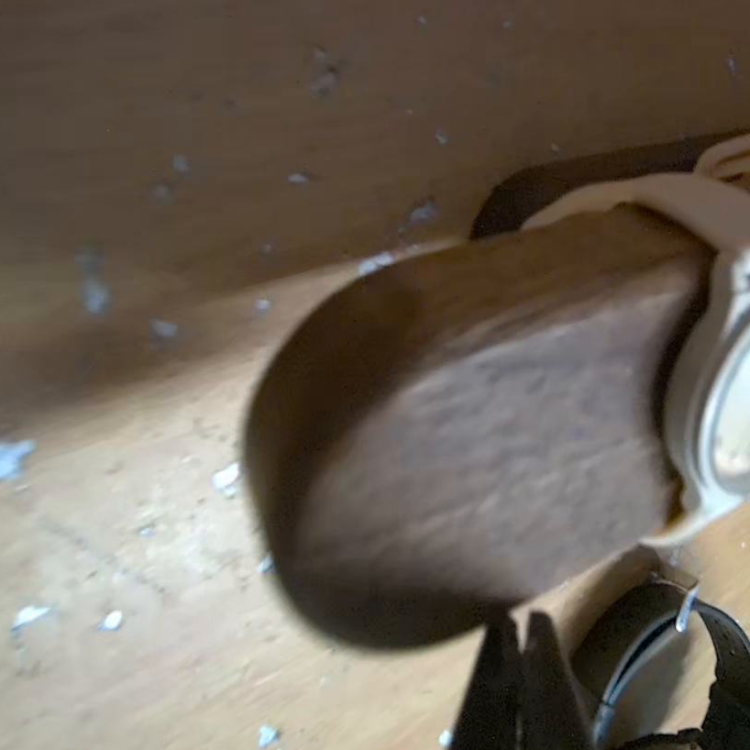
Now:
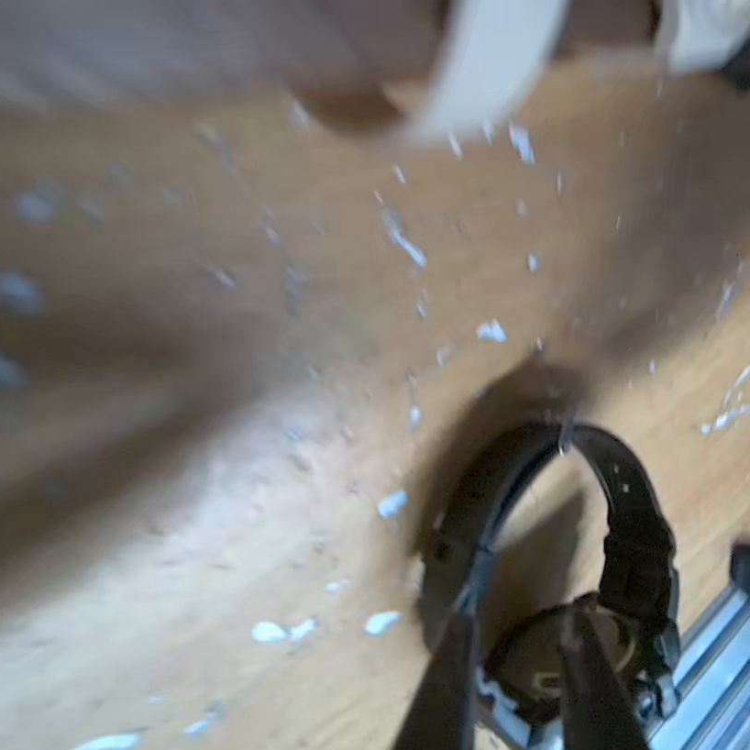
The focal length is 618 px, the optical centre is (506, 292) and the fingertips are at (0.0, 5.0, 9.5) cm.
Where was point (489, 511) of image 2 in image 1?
[614, 669]
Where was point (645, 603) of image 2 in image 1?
out of view
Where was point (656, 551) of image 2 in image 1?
out of view
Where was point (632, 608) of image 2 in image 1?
out of view
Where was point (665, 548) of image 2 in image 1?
out of view
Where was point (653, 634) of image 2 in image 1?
out of view
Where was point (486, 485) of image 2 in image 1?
[614, 641]
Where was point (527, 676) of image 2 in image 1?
out of view
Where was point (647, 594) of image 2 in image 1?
out of view
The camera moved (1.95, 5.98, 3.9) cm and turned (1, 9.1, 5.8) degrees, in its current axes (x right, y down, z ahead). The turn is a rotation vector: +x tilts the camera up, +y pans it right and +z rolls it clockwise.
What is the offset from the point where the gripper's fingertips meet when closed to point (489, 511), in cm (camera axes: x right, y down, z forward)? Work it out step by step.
Match in image 1: (614, 669)
Lens distortion: small, but non-square pixels can throw off triangulation
Estimated depth ≈ 15.8 cm
Right of the camera ≈ -0.4 cm
Down from the camera ≈ 5.2 cm
Offset = (right, down, depth) − fingertips = (-0.4, 5.2, 15.8) − (0.0, 5.0, 9.5) = (-0.4, 0.2, 6.3) cm
Would the fingertips close on that exact spot? no
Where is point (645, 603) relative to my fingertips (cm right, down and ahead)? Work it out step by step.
Match in image 1: out of view, so can't triangulate
Estimated depth ≈ 17.6 cm
Right of the camera ≈ 4.0 cm
Down from the camera ≈ 8.3 cm
Offset = (right, down, depth) − fingertips = (4.0, 8.3, 17.6) − (0.0, 5.0, 9.5) = (4.0, 3.3, 8.1) cm
Would the fingertips close on that exact spot? no
